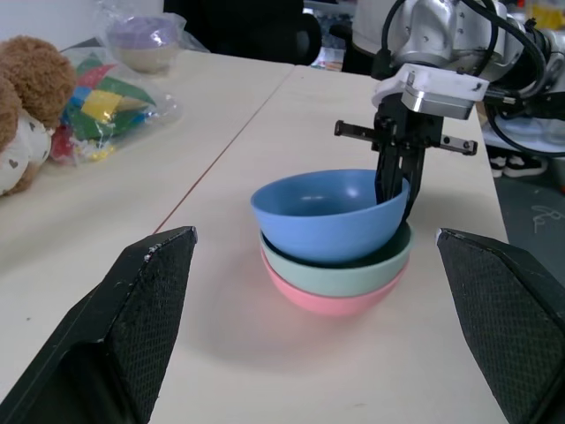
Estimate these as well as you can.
**If I'm looking through this camera, how far away is the green bowl, in inches?**
9.3 in

